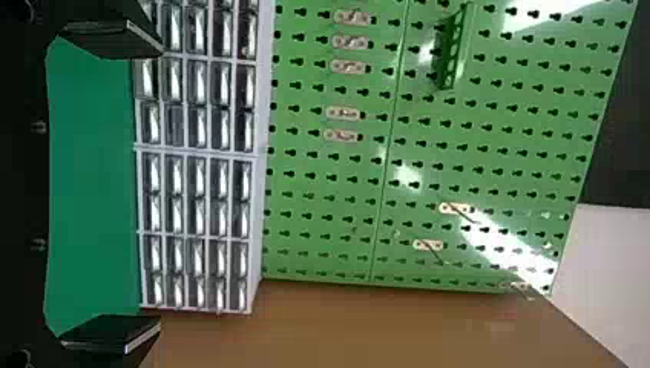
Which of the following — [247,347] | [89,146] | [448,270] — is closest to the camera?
[89,146]

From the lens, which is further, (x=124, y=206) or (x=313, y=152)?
(x=313, y=152)

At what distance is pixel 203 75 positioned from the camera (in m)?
0.514

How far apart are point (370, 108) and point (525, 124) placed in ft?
1.077

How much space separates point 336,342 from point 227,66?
51.8 centimetres

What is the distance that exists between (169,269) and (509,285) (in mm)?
750

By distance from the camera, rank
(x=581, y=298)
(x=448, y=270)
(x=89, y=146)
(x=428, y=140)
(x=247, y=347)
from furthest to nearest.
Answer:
1. (x=581, y=298)
2. (x=448, y=270)
3. (x=428, y=140)
4. (x=247, y=347)
5. (x=89, y=146)

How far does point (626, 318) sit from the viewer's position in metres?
1.017

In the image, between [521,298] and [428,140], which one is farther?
[521,298]

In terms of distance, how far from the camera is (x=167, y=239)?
0.578m

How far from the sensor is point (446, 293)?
80.3 centimetres

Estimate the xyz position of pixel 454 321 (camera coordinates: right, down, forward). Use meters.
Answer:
(0.274, 0.288, 0.705)

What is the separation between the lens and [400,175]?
710 mm

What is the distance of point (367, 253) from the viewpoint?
75.4 cm

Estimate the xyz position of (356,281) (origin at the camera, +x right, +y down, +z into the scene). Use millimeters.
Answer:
(69, 219, 768)

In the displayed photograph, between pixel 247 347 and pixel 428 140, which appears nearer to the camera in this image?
pixel 247 347

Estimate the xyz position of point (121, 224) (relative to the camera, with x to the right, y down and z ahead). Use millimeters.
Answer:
(-320, 59, 513)

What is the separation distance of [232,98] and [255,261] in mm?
313

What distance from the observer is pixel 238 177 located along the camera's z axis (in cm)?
55.9

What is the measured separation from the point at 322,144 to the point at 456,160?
11.25 inches

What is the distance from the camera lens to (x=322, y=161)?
0.697m

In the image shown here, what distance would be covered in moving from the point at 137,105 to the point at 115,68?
0.063m

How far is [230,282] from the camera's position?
596 mm
